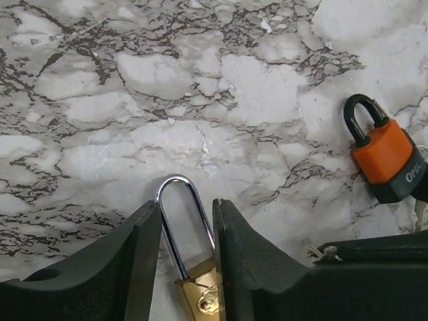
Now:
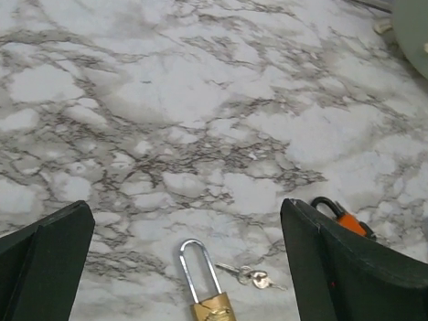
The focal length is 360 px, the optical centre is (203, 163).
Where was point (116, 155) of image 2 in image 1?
[22, 19]
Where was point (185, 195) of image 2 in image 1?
[158, 95]
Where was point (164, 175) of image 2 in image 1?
[119, 59]
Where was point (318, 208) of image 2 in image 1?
[352, 110]
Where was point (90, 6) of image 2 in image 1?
out of view
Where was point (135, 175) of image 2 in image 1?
[65, 59]
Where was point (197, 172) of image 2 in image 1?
[177, 53]
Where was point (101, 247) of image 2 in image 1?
[6, 203]
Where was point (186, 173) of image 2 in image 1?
[159, 55]
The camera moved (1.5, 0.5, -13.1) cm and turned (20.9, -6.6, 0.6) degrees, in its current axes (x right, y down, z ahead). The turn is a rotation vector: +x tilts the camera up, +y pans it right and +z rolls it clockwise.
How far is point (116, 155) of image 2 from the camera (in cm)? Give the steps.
Match in image 1: (22, 19)
Lens distortion: small
With the camera's turn undone = (22, 19) rotated by (-20.9, 6.6, -0.6) degrees = (81, 162)
Shift in x = 81 - 116 = -35 px
Pixels from centre = 81 - 203 = -122 px
Depth = (focal length × move right - pixels from centre × move ahead) / shift = (360 × 1.5 - (-122) × (-13.1)) / (-35) = (540 - 1598.2) / (-35) = -1058.2 / (-35) = 30.2 cm
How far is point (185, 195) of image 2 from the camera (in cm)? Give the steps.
Match in image 1: (158, 95)
Lens distortion: small
With the camera's turn undone = (158, 95) rotated by (-20.9, 6.6, -0.6) degrees = (200, 228)
Shift in y = 228 - 195 = 33 px
Pixels from centre = 228 - 163 = 65 px
Depth = (focal length × move down - pixels from centre × move ahead) / shift = (360 × 0.5 - 65 × (-13.1)) / 33 = (180 - (-851.5)) / 33 = 1031.5 / 33 = 31.3 cm
